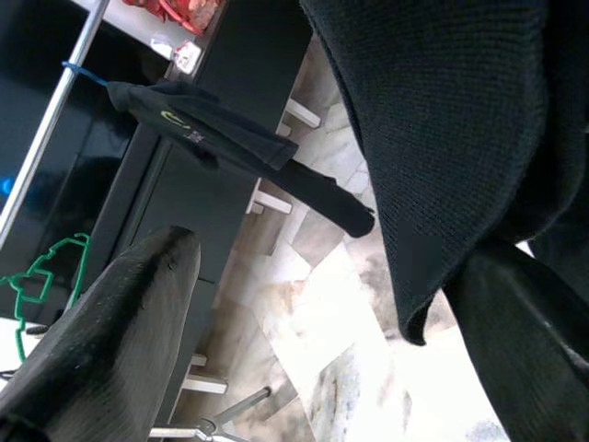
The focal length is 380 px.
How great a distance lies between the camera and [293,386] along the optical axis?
3.295ft

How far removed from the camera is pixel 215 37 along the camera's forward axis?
104.5cm

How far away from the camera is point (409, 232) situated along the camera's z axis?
90 millimetres

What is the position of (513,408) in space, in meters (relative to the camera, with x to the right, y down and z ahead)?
(0.042, 0.036, 0.072)

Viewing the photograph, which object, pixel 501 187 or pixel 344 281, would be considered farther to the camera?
pixel 344 281

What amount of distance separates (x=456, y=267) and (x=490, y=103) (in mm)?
35

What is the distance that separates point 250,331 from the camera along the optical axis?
1.215 metres

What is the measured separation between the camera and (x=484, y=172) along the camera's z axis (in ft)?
0.239

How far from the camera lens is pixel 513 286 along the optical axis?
6.9cm

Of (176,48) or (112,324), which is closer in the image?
(112,324)

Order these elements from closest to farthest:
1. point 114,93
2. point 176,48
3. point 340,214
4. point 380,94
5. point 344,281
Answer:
1. point 380,94
2. point 114,93
3. point 340,214
4. point 344,281
5. point 176,48

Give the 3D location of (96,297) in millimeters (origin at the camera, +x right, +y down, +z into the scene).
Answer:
(-34, 13, 63)

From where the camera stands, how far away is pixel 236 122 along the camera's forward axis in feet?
2.282

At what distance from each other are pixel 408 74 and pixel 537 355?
0.188 ft

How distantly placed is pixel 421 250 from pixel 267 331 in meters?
1.117

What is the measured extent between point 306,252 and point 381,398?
0.450m

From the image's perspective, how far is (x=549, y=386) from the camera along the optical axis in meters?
0.062

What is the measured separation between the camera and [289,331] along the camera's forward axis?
1074 millimetres

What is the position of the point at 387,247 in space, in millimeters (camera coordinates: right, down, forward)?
(24, 7, 100)

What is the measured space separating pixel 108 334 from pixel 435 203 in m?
0.068

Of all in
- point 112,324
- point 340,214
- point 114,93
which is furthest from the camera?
point 340,214

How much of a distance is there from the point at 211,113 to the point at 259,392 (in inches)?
30.10

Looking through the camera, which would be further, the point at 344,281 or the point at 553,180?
the point at 344,281
